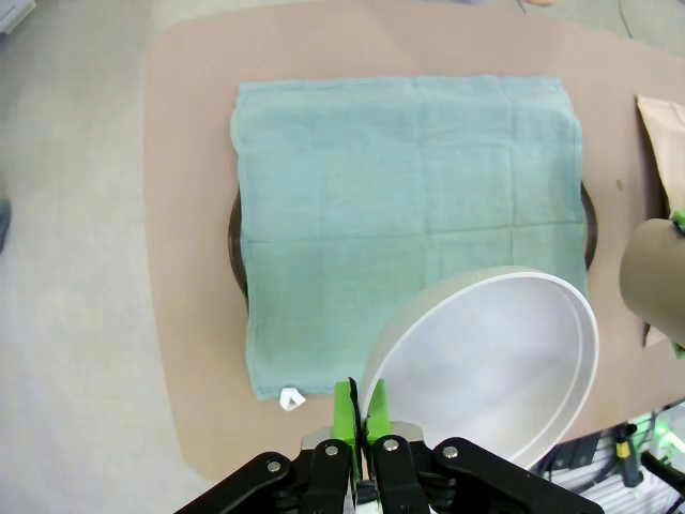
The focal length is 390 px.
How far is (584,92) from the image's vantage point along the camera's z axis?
1.485ft

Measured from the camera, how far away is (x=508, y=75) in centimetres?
43.6

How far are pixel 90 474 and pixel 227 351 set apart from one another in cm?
118.9

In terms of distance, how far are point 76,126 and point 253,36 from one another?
934 millimetres

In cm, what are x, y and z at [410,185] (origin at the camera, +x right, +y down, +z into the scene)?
(8.1, -8.7, 41.5)

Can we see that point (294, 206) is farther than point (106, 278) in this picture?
No

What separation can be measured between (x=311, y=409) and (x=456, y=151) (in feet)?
1.127

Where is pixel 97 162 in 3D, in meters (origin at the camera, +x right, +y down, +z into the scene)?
(-0.719, -0.310, 0.990)

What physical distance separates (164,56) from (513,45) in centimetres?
45.0

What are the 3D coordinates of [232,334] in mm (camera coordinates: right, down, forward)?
(-114, 76, 412)

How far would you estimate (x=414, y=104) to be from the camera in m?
0.415

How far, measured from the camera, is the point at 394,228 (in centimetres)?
41.3

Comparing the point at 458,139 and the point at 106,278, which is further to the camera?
the point at 106,278

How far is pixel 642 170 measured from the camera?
1.550ft

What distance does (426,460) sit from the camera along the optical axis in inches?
3.88

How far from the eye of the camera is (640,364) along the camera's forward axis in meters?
0.509

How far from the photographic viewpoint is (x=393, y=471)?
0.090m

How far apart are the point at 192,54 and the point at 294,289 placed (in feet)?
0.973

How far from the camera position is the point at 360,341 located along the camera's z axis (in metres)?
0.423

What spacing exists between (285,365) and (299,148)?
0.235 meters
